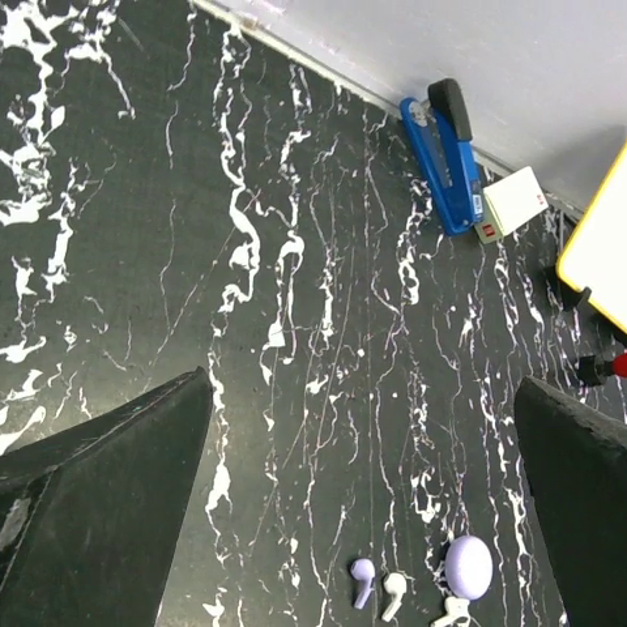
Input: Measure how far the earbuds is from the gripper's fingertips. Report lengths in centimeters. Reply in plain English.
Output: The earbuds is located 27.2 cm from the end effector's fingertips.
